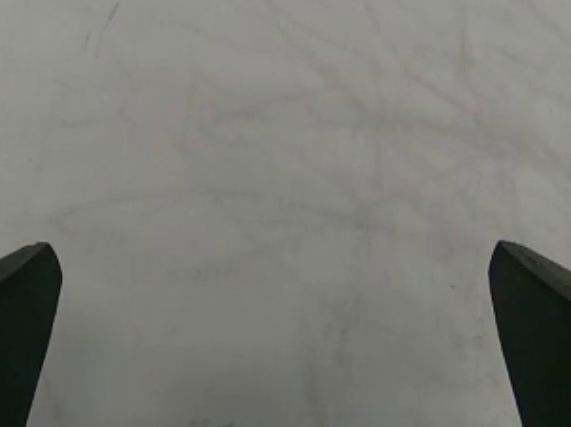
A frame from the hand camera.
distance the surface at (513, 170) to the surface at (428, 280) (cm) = 4
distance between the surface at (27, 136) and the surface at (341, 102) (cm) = 10
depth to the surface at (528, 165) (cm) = 22
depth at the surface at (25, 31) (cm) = 25
